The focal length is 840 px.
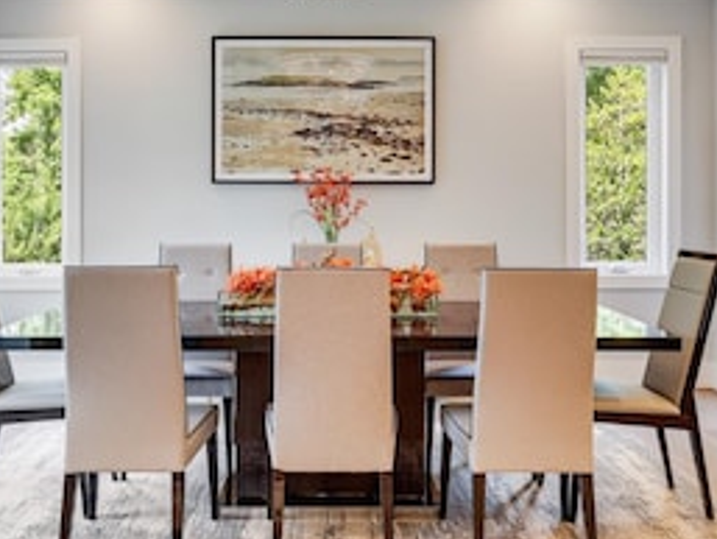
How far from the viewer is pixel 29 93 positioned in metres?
5.09

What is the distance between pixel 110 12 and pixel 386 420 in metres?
3.48

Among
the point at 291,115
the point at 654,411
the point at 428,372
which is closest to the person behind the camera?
the point at 654,411

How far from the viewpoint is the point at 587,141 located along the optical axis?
5.22 meters

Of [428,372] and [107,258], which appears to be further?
[107,258]

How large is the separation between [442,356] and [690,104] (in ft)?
8.07

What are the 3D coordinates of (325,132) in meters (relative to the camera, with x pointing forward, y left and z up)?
(5.06, 0.21, 0.85)

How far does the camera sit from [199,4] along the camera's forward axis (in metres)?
4.99

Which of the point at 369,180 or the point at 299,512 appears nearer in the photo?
the point at 299,512

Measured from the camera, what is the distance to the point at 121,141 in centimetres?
504

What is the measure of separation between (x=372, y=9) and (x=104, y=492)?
314cm

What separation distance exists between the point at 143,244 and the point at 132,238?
75 millimetres

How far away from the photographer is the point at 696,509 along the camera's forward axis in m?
3.33

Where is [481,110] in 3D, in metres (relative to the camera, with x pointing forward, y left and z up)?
(5.13, -0.75, 0.99)

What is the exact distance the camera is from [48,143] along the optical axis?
16.8 feet

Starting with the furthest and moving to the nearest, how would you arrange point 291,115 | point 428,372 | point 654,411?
1. point 291,115
2. point 428,372
3. point 654,411

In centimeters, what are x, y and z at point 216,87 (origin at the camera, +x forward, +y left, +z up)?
(501, 87, 112)

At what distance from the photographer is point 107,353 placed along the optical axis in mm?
2562

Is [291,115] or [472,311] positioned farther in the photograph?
[291,115]

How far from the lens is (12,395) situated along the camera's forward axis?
317 centimetres

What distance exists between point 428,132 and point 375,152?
0.34 m

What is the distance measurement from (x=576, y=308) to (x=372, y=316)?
0.62m

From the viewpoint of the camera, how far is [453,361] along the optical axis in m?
3.91
